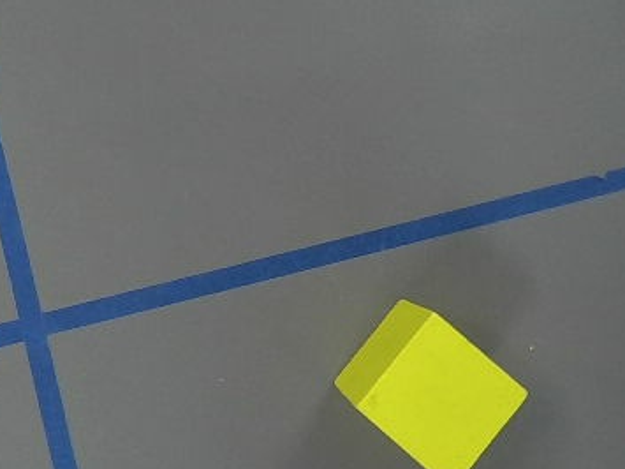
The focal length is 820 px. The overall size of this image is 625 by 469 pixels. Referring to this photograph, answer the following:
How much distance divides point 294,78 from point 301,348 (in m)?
0.121

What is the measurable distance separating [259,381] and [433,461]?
0.083 m

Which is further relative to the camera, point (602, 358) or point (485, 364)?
point (602, 358)

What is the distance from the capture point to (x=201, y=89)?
1.177ft

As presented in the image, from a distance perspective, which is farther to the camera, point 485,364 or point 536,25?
point 536,25

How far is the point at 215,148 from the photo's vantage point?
36.1cm

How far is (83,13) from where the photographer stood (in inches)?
13.70

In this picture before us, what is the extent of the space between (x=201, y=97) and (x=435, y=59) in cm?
10.9

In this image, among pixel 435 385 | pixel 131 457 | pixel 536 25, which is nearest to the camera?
pixel 435 385

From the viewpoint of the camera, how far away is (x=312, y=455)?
0.375 meters

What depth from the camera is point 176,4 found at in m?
0.355

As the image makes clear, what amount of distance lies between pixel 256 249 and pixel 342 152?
59mm

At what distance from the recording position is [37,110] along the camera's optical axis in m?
0.346

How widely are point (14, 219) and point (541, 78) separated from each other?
0.811ft

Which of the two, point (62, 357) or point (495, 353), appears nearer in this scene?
point (62, 357)

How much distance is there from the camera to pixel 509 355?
38.9 centimetres

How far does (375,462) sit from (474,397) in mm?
69

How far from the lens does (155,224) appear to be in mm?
358

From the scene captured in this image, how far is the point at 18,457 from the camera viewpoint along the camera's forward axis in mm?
352

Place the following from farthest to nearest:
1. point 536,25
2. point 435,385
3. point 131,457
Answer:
point 536,25
point 131,457
point 435,385

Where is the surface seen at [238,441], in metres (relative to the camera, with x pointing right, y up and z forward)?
(-0.033, -0.092, 0.369)

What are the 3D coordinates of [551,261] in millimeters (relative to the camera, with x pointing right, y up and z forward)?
(109, -12, 391)

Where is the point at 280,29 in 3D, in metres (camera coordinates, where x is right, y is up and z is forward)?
(-0.014, 0.092, 0.364)
